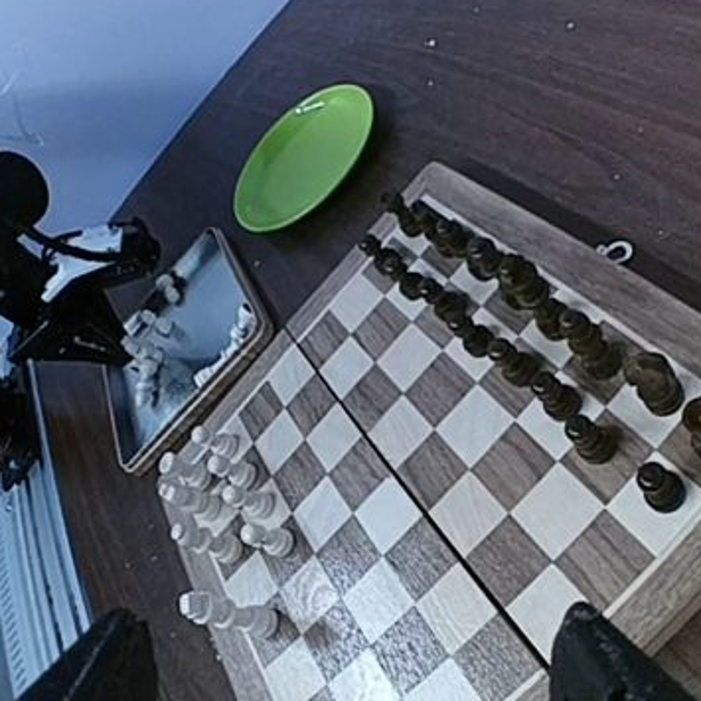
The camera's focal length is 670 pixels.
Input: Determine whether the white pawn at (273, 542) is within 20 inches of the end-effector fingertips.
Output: yes
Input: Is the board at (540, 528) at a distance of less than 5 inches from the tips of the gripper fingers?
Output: no
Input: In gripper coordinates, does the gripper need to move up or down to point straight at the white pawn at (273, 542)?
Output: down
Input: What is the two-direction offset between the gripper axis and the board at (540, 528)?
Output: right: 3.1 inches, down: 4.1 inches
